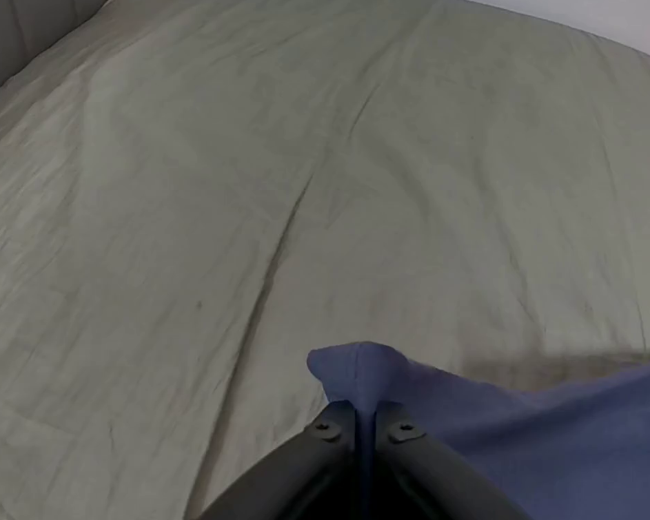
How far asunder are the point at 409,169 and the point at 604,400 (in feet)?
0.745

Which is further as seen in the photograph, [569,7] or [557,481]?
[569,7]

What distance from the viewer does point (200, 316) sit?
22.9 centimetres

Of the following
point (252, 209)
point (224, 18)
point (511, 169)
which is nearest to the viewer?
point (252, 209)

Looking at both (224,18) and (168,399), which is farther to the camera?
(224,18)

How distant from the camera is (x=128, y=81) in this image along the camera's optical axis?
0.398m

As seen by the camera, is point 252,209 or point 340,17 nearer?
point 252,209

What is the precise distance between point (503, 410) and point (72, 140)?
426 millimetres

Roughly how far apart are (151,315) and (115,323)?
2.5 cm

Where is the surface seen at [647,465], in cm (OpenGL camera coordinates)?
(18.9, -13.0, -16.0)

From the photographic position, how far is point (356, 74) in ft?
1.335

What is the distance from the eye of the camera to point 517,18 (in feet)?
2.013

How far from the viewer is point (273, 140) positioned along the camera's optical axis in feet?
1.078

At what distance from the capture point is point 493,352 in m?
0.217

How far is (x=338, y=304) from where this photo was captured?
236 millimetres

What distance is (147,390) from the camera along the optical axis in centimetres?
20.0

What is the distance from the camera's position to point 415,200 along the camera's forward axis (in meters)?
0.290

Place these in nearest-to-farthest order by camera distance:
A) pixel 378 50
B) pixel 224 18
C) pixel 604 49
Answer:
pixel 378 50, pixel 224 18, pixel 604 49

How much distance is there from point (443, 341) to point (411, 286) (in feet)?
0.135

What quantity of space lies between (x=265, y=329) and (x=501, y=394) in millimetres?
138

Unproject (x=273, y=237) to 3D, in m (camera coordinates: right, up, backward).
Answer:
(-0.035, 0.015, -0.265)

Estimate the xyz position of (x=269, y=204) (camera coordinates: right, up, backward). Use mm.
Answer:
(-41, 41, -284)
